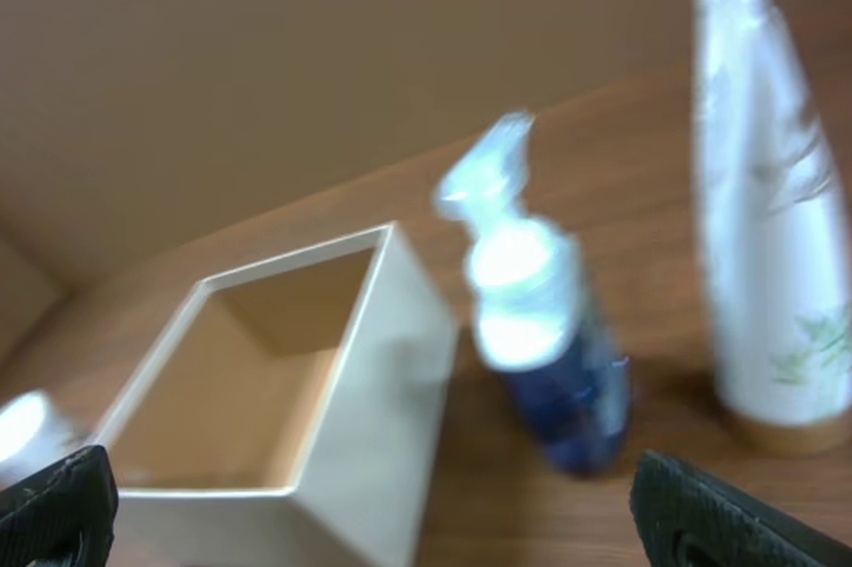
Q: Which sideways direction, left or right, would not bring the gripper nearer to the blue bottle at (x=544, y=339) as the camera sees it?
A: Left.
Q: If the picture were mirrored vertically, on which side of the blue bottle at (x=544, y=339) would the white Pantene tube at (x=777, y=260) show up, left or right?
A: Right.
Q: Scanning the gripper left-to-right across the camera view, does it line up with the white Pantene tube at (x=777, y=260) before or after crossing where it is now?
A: After.
